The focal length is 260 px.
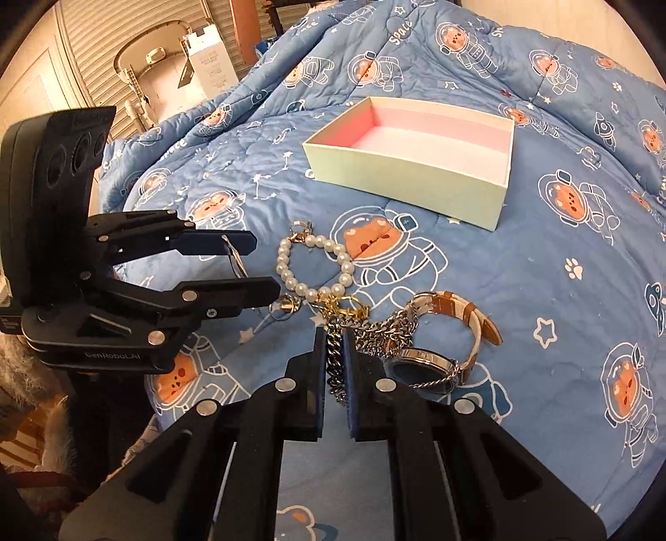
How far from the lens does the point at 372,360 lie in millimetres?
94

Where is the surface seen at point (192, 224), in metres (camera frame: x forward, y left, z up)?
(0.154, 0.095, 0.030)

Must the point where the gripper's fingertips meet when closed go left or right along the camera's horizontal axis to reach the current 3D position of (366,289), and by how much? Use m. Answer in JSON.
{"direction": "right", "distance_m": 0.023}

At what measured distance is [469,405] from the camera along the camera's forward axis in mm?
62

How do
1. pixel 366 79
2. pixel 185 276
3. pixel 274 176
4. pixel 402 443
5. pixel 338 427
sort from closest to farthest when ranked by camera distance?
pixel 402 443
pixel 338 427
pixel 185 276
pixel 274 176
pixel 366 79

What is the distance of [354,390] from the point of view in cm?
7.7

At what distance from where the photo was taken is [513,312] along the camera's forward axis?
0.138 metres

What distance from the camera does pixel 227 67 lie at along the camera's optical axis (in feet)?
1.803

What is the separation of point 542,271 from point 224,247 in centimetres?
23.6

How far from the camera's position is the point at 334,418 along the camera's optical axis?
0.410 feet

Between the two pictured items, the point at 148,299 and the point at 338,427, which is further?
the point at 338,427

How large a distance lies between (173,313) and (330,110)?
0.437 metres

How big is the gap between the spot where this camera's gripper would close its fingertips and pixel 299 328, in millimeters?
46

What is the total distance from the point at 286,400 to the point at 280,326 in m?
0.102

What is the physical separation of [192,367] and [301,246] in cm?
13.1

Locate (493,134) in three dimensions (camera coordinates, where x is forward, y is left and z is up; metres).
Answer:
(0.231, -0.193, 0.161)

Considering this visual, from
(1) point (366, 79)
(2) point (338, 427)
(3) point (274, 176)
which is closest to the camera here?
(2) point (338, 427)

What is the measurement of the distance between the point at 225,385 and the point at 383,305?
11.9 cm

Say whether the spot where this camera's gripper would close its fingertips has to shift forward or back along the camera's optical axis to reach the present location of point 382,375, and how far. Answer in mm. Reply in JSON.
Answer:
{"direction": "back", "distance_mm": 43}

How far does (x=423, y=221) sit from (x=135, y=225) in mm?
227

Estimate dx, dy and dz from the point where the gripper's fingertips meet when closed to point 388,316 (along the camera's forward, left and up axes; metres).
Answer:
(0.033, -0.035, 0.005)

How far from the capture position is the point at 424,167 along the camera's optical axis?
182 mm

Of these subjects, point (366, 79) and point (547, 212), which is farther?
point (366, 79)

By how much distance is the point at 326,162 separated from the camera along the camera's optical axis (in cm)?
24.5

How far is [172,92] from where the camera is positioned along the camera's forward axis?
100.2cm

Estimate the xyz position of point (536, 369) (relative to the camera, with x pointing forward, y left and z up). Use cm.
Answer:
(11.2, -12.7, -6.3)

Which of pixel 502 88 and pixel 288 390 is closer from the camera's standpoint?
pixel 288 390
